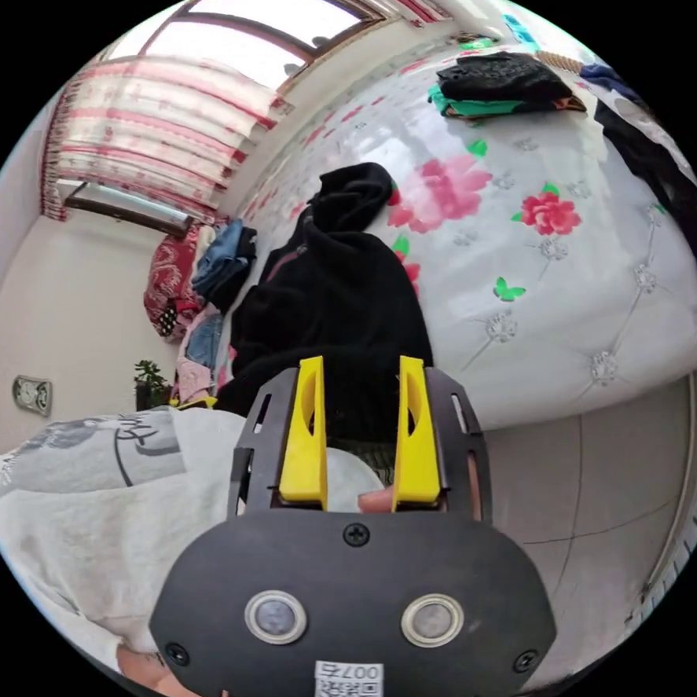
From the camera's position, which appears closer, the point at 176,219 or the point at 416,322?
the point at 416,322

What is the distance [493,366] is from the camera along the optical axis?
213 mm

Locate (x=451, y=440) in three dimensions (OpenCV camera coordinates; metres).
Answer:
(0.037, 0.032, 0.069)

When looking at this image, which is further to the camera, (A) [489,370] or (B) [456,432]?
(A) [489,370]

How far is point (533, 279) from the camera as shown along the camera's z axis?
198 millimetres

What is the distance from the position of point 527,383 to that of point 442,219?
10.90 inches

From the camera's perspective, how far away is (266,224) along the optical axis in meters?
1.00

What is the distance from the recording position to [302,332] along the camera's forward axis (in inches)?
18.15

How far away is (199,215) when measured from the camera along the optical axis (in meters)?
1.76

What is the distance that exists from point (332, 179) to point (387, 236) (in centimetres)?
29.5

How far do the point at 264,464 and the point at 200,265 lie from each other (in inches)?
48.52

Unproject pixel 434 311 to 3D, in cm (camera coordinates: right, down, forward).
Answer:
(11.5, -5.1, 28.2)

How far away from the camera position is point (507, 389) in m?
0.20

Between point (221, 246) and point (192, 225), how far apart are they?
1.61m

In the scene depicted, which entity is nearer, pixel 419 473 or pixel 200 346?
pixel 419 473

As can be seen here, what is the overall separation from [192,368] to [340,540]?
1.20 metres

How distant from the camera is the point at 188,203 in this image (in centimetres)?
162.4

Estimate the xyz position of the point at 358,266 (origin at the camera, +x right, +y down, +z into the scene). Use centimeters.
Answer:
(1.8, -14.9, 38.8)

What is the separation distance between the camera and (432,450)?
6.6 centimetres

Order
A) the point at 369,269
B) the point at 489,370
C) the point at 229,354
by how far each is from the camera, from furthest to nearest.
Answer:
the point at 229,354 > the point at 369,269 > the point at 489,370

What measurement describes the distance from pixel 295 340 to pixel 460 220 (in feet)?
1.28

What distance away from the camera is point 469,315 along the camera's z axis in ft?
0.80

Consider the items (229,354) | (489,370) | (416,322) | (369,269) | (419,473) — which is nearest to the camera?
(419,473)
